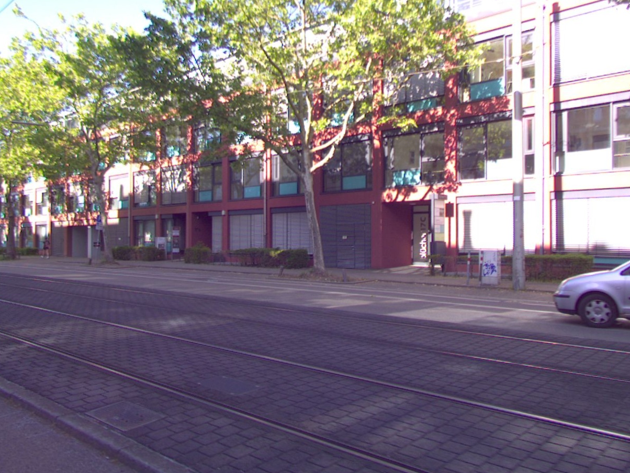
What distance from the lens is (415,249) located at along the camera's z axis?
26.2 m

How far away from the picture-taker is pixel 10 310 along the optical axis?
414 inches

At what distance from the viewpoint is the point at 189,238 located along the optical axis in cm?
3405

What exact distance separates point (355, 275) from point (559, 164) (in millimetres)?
8838

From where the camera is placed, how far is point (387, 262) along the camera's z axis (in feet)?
79.8

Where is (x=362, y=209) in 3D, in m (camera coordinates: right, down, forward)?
(2.26, -1.22, 24.60)

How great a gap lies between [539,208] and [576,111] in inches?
164

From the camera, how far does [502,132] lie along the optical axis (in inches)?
930

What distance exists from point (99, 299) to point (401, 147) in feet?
54.5

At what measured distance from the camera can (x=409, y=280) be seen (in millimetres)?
19164

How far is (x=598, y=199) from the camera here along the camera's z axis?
18.0 meters

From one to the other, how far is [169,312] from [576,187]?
14.9 m

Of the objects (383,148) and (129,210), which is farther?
(129,210)

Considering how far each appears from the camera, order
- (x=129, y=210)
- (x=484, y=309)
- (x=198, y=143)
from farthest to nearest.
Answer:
(x=129, y=210) → (x=198, y=143) → (x=484, y=309)

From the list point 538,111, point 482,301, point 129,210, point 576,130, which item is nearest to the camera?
point 482,301

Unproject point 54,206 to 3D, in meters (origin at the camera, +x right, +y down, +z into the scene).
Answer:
(-24.20, -2.71, 48.91)

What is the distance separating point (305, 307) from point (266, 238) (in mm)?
18055

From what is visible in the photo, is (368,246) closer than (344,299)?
No

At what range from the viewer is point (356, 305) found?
12191mm

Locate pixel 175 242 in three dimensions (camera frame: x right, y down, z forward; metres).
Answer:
(-8.87, 0.38, 33.34)

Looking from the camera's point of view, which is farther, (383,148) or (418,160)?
(418,160)

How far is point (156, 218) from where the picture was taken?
36.5 meters

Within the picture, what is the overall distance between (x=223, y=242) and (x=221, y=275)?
24.5 ft
